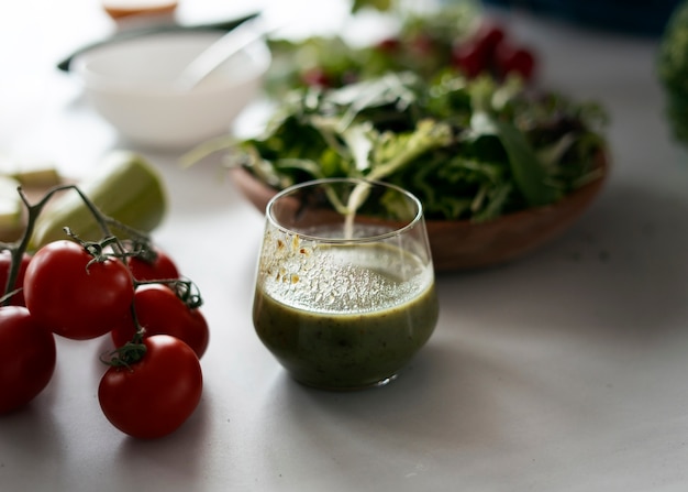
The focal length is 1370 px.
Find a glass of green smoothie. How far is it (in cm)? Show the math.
Location: (345, 282)
Edge pixels: (343, 387), (345, 178)
Span in the image = √((345 - 343)² + (387 - 178)²) = 209 px
Physical span ≈ 10.2 cm
Distance from the camera = focal length × physical span / span in the image = 1370 × 10.2 / 209 = 66.9 cm
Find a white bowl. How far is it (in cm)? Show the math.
Location: (155, 93)
Edge pixels: (85, 88), (261, 88)
Span in the image = 261 - 85 = 176 px
Physical span ≈ 12.4 cm
Distance from the camera = focal length × physical span / span in the image = 1370 × 12.4 / 176 = 96.5 cm
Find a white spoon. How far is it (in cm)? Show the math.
Location: (225, 50)
Edge pixels: (175, 85), (283, 19)
Span in the image = √((283 - 175)² + (85 - 19)²) = 127 px
Physical span ≈ 9.4 cm
Distance from the camera = focal length × physical span / span in the image = 1370 × 9.4 / 127 = 101.4 cm
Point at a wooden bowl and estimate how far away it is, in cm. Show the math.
Location: (470, 233)
Edge pixels: (240, 190), (563, 230)
Span in the image = √((563 - 240)² + (230 - 190)²) = 325 px
Physical span ≈ 18.6 cm
Distance from the camera = focal length × physical span / span in the image = 1370 × 18.6 / 325 = 78.4 cm
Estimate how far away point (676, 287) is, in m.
0.784
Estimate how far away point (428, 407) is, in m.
0.685
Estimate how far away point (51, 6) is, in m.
1.311
